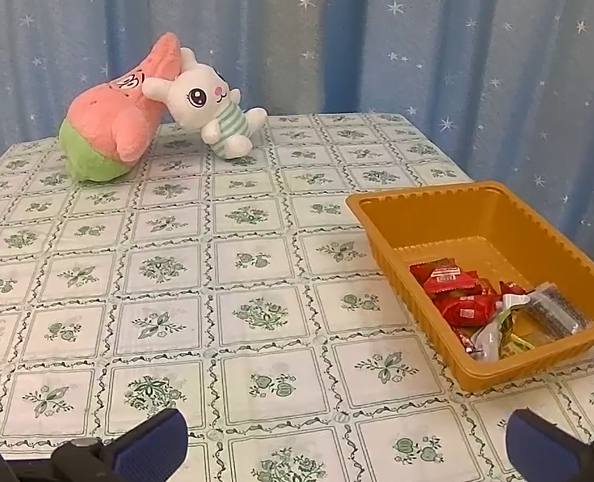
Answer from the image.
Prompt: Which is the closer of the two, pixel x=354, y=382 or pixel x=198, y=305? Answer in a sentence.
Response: Pixel x=354, y=382 is closest.

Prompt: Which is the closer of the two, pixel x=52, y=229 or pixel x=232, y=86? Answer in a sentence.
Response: Pixel x=52, y=229 is closest.

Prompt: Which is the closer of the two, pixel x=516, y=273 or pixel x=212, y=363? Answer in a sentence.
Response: Pixel x=212, y=363 is closest.

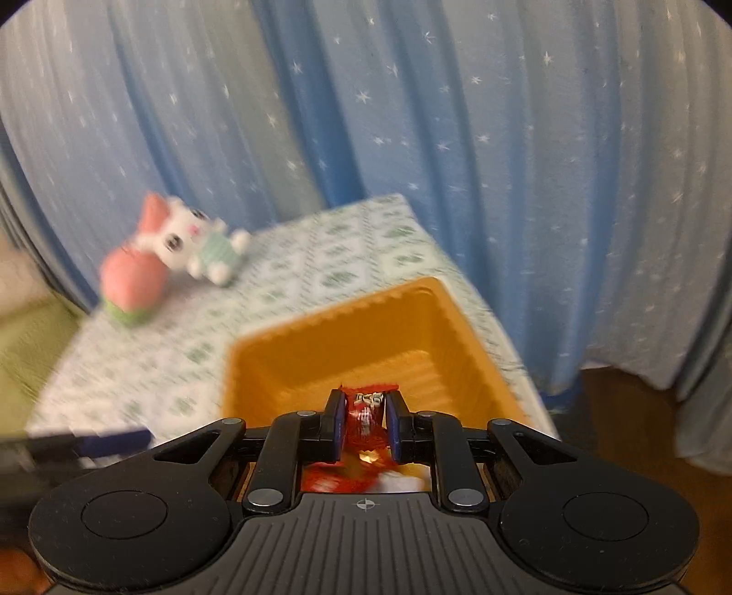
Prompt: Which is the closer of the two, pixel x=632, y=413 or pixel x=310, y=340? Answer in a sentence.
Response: Pixel x=310, y=340 is closest.

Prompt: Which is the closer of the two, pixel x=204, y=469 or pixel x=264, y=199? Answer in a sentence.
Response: Pixel x=204, y=469 is closest.

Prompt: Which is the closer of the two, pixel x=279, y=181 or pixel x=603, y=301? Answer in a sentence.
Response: Pixel x=279, y=181 is closest.

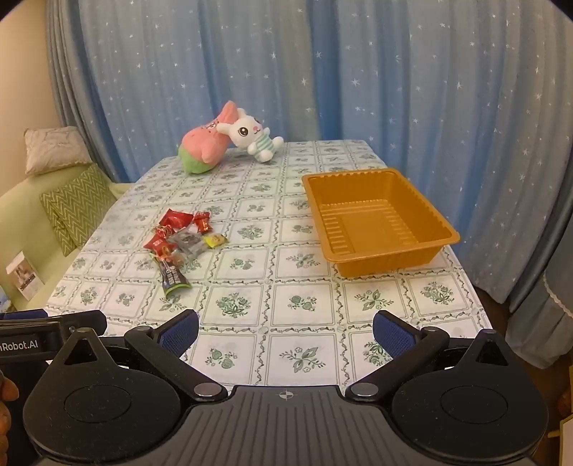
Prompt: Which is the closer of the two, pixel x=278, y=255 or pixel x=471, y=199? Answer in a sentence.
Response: Pixel x=278, y=255 is closest.

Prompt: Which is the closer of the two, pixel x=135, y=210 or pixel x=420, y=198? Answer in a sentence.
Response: Pixel x=420, y=198 is closest.

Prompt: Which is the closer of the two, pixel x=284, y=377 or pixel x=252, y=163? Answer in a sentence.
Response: Pixel x=284, y=377 is closest.

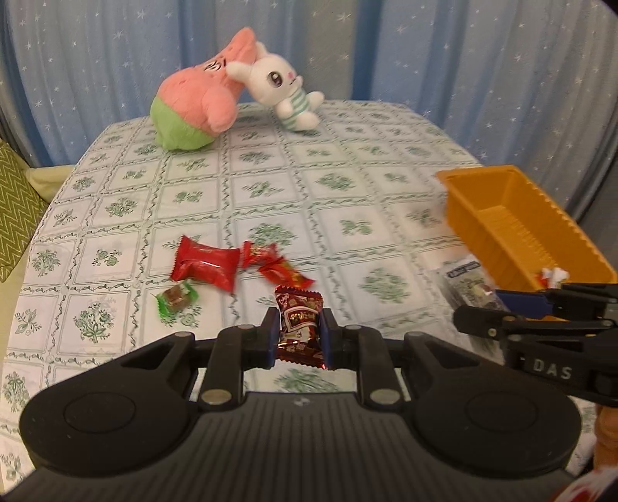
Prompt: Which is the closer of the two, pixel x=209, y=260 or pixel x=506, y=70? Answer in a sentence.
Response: Pixel x=209, y=260 is closest.

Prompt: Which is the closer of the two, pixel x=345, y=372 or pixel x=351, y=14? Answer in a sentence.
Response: Pixel x=345, y=372 is closest.

